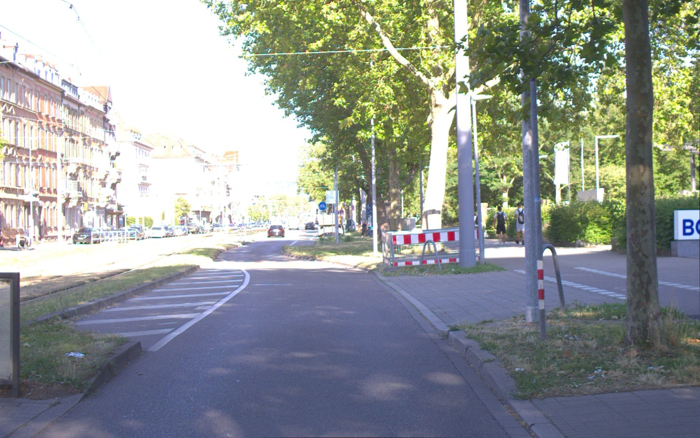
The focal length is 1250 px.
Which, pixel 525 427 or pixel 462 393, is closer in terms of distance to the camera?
pixel 525 427

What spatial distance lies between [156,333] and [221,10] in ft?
78.3

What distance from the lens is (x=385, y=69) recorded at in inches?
1755

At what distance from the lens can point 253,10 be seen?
37.9 meters

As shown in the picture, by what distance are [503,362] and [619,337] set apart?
8.03 feet

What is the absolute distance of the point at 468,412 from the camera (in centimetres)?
930

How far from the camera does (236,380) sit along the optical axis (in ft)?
35.4

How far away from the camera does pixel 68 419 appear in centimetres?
881

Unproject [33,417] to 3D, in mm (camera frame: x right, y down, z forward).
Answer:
(-2245, 1436, 8933)

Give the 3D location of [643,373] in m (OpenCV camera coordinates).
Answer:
(2.42, 1.30, 10.25)

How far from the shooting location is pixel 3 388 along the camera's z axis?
965 cm

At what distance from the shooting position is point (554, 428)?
331 inches

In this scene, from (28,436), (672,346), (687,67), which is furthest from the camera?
(687,67)

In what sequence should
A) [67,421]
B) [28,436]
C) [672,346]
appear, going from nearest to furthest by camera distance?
1. [28,436]
2. [67,421]
3. [672,346]

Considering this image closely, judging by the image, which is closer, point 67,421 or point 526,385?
point 67,421

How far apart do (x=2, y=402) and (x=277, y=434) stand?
242cm

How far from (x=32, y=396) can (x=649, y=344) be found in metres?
5.52

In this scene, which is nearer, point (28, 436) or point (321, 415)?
point (28, 436)

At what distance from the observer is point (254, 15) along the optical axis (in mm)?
37840

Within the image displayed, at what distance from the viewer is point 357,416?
29.4 ft

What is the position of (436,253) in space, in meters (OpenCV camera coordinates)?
(2.63, 1.13, 36.84)

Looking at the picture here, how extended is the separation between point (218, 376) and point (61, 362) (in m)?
1.38

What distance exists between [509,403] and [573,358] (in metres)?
1.69
